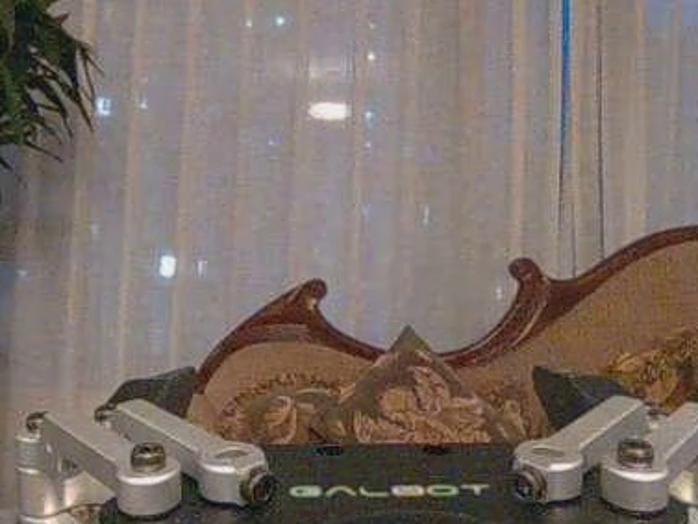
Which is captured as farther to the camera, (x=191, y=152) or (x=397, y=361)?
(x=191, y=152)

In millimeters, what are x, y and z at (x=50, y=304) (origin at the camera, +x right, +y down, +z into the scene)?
(-1024, 144, 2492)

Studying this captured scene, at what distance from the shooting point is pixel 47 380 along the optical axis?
249.2cm

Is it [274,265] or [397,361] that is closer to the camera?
[397,361]

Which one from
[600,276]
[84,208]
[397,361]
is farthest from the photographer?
[84,208]

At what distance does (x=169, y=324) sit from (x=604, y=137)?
5.522ft

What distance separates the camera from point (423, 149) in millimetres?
2558

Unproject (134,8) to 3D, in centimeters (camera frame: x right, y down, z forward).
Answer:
(-75.3, -89.1, 248.5)

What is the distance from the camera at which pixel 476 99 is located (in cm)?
256.0

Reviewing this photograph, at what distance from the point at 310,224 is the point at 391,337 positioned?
485mm

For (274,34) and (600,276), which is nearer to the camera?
(600,276)

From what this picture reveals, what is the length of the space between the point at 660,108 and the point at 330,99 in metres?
1.19

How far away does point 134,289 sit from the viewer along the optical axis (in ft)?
8.27

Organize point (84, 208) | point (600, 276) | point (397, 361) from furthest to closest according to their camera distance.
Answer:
1. point (84, 208)
2. point (600, 276)
3. point (397, 361)

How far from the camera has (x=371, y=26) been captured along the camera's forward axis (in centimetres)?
252.9

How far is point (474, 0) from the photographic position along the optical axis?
2.55 metres

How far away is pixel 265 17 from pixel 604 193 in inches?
53.70

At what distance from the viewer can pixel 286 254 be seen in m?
2.56

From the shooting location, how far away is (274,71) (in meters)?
2.52

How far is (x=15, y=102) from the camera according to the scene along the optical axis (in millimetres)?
1662

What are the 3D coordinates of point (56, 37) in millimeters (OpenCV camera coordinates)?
(-738, -566, 1785)

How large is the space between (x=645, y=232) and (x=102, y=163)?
1923mm

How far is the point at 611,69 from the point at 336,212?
44.30 inches
